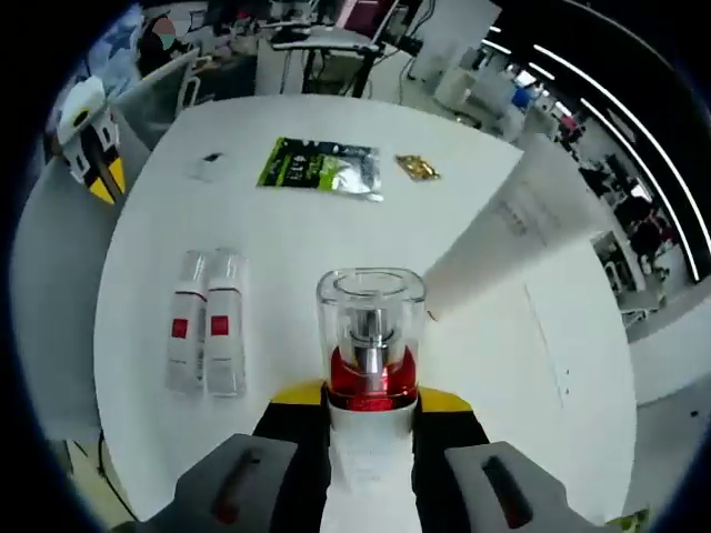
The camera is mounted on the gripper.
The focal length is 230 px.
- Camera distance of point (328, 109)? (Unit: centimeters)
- About 37.4 centimetres.
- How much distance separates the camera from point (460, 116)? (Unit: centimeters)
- Estimated at 194.0 centimetres.
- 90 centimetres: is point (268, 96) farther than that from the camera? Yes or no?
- No.
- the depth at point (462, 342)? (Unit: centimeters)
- About 23.0 centimetres.
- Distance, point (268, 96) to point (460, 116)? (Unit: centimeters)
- About 238.7 centimetres.
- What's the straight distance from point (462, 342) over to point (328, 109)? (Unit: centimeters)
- Roughly 46.6 centimetres.
